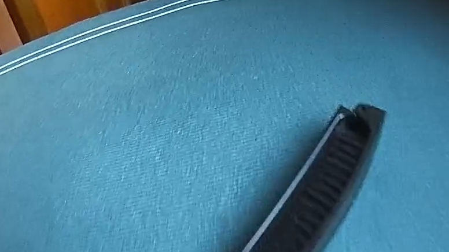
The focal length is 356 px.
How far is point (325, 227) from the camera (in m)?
0.135
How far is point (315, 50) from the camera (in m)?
0.237
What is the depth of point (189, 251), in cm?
15.2
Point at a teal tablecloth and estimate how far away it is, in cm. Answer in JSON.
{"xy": [124, 123], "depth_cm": 21.2}
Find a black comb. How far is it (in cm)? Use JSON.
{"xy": [312, 195], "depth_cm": 14.2}
